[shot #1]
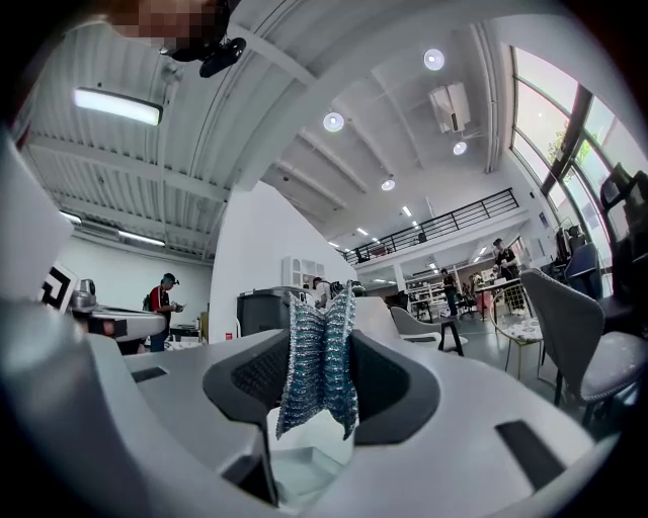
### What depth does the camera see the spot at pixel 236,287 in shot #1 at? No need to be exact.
about 1.4m

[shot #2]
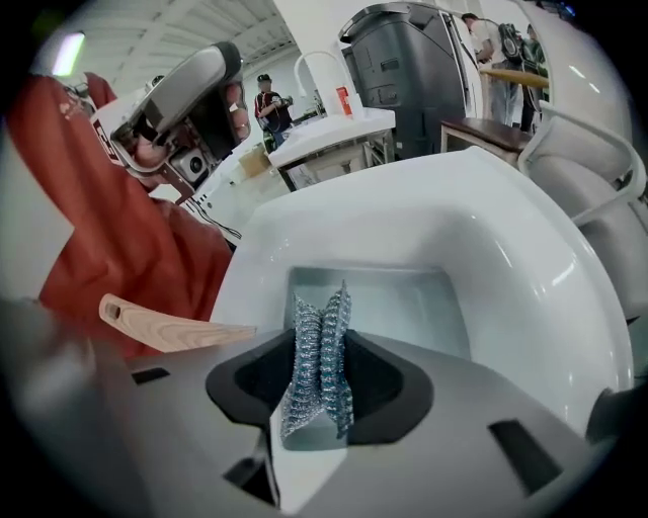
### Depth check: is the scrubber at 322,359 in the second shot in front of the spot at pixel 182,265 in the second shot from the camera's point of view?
yes

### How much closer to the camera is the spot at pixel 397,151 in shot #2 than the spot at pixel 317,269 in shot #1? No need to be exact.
2.6m

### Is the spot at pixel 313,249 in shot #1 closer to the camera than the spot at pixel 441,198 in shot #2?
no

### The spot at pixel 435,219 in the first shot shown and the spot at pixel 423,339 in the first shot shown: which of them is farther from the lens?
the spot at pixel 435,219 in the first shot shown

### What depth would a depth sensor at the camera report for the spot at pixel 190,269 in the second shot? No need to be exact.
about 0.2m

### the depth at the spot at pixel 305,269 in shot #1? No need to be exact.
about 3.1m

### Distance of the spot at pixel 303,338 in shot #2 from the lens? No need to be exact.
about 0.1m

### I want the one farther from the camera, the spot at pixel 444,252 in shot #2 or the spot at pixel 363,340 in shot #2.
the spot at pixel 444,252 in shot #2

